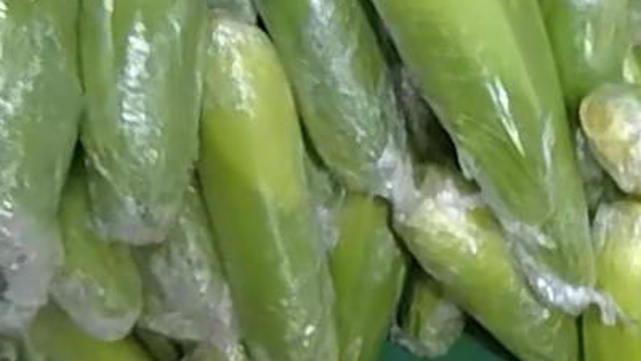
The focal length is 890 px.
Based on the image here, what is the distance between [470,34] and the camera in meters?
0.386

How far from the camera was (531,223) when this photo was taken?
42.2 cm

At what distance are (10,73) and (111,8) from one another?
5.1 cm

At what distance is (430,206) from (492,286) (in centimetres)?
5.5

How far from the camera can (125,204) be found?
14.96 inches

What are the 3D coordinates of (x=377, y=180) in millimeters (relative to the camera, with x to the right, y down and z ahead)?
(29, 0, 446)

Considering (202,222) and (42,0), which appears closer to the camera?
(42,0)

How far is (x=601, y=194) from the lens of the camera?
1.612 ft

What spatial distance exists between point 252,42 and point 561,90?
0.173m

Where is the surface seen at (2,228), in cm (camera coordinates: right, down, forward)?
(-11.7, 1.7, 35.1)

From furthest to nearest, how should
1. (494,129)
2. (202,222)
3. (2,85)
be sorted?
1. (202,222)
2. (494,129)
3. (2,85)

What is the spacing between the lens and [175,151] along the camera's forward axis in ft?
1.281

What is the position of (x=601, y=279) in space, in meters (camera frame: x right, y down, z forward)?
(0.148, 0.053, 0.464)

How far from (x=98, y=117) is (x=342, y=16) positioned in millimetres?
118

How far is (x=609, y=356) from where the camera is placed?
476 mm

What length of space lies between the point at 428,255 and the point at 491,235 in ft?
0.113

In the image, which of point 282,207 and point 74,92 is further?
point 282,207

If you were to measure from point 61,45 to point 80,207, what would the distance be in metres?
0.070

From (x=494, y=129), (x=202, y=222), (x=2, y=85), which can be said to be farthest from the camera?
(x=202, y=222)

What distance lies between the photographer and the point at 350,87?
430mm

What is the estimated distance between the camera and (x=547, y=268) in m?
0.455

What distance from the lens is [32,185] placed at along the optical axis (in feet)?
1.157

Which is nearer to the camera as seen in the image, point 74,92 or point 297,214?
point 74,92
